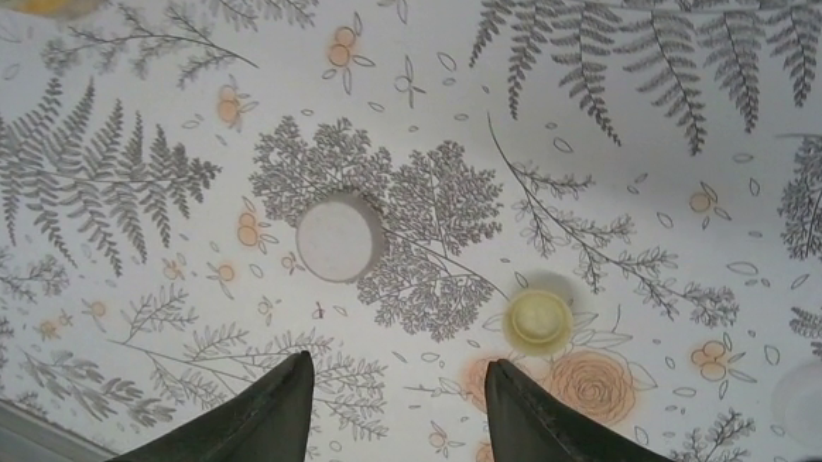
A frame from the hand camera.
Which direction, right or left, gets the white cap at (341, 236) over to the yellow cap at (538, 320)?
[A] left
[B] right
B
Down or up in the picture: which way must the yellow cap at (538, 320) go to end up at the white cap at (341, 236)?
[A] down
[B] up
B
